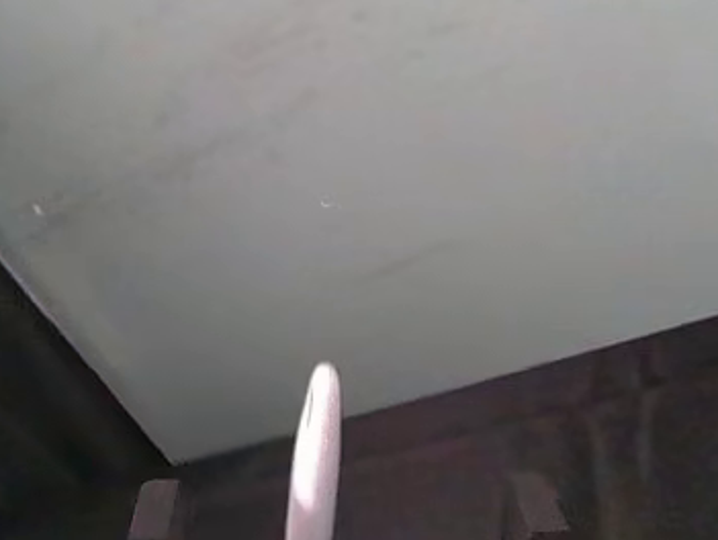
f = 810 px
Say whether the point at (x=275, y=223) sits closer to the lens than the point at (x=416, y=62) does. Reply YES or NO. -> NO
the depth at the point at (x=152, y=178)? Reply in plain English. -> The distance between the camera and the point at (x=152, y=178) comes out to 32.7 inches.
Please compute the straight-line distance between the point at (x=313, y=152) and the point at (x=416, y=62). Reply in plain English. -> The point at (x=313, y=152) and the point at (x=416, y=62) are 5.4 inches apart.
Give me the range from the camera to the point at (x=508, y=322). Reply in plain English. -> The estimated depth of the point at (x=508, y=322) from the camera is 32.1 inches.
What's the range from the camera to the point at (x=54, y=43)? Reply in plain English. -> The camera depth at the point at (x=54, y=43) is 30.4 inches.
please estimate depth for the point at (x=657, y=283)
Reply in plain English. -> The camera sees the point at (x=657, y=283) at a depth of 29.6 inches.
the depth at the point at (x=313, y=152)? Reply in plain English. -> The range from the camera to the point at (x=313, y=152) is 30.1 inches.
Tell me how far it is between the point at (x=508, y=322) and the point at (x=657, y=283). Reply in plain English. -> The estimated distance from the point at (x=657, y=283) to the point at (x=508, y=322) is 5.6 inches.
